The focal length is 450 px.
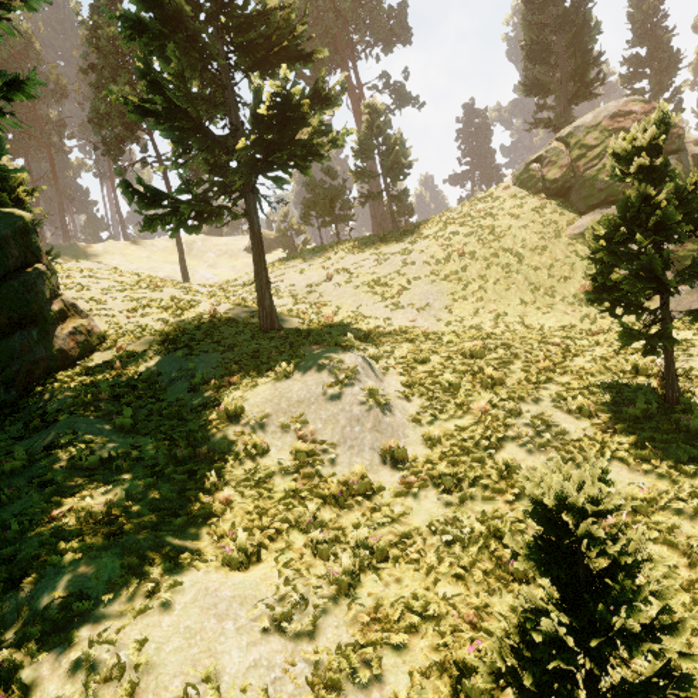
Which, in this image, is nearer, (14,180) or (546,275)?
(14,180)

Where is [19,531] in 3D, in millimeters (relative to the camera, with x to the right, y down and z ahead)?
(-5568, 3088, 7140)

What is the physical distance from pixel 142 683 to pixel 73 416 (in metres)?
7.90

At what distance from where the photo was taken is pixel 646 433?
977 centimetres

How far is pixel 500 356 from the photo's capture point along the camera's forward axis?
13959 mm

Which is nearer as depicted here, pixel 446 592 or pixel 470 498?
pixel 446 592

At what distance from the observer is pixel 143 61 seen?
1506 centimetres

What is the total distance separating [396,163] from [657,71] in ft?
89.0

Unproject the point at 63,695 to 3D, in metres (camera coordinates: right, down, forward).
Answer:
(-3.24, 3.94, 4.69)

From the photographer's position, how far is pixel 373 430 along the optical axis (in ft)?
34.9

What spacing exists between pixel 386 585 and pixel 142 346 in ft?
44.9

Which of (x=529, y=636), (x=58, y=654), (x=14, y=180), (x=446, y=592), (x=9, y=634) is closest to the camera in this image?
(x=529, y=636)

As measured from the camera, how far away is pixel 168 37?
15454mm

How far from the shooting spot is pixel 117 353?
16081mm

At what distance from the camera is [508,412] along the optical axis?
1106 cm

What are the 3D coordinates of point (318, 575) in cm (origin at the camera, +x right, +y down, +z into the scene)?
(-48, 355, 682)

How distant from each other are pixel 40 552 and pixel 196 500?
8.50 ft

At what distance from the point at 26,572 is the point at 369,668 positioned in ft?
16.9

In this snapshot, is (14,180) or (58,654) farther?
(14,180)

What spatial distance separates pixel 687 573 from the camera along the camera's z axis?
22.9ft

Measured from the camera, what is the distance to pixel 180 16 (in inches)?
597

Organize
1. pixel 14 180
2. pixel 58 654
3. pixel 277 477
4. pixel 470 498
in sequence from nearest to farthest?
1. pixel 58 654
2. pixel 470 498
3. pixel 277 477
4. pixel 14 180

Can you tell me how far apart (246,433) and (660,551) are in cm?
824
